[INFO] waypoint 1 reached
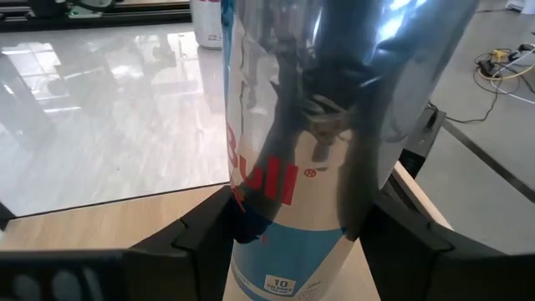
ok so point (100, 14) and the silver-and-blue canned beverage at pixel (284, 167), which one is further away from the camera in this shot point (100, 14)
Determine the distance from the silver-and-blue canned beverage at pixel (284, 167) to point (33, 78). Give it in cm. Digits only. 45.2
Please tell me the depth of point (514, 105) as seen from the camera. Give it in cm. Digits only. 209.3
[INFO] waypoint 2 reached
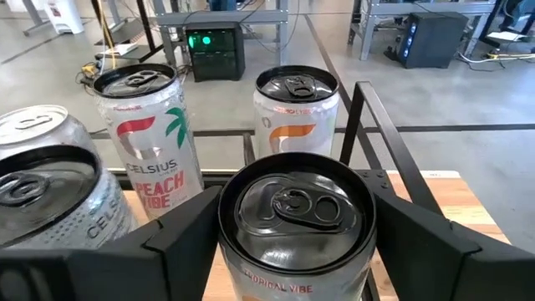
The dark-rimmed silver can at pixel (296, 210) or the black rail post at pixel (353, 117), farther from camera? black rail post
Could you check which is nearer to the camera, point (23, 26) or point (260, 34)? point (260, 34)
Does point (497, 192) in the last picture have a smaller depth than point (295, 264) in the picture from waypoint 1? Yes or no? no
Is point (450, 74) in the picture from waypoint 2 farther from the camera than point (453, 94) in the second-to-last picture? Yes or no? yes
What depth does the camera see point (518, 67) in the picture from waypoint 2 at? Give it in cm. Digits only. 268.9
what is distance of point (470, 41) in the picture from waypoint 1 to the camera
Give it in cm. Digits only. 316.3
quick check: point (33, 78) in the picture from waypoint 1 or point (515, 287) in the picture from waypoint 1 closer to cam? point (515, 287) in the picture from waypoint 1
